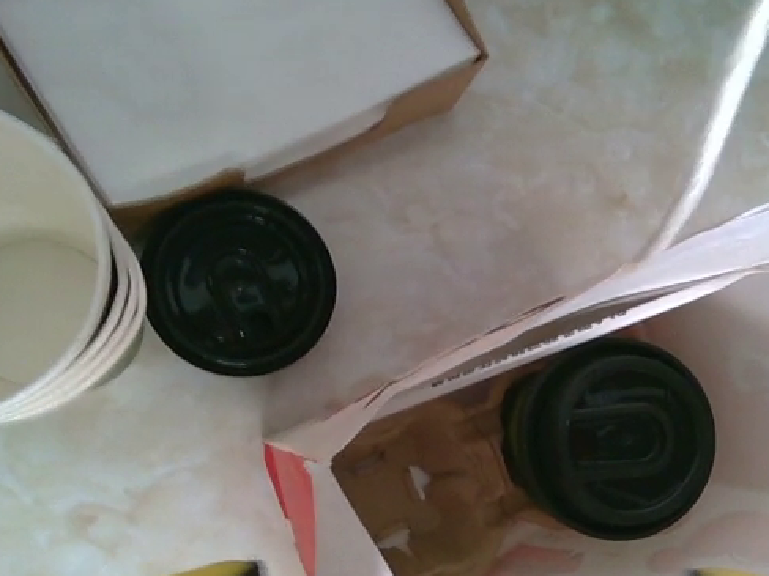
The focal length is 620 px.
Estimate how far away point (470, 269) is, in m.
0.378
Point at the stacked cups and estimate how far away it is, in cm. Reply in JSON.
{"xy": [38, 285], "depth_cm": 25.4}
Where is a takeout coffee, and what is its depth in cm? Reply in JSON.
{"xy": [610, 436], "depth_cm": 26.4}
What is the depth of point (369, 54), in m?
0.318
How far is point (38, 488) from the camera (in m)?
0.295
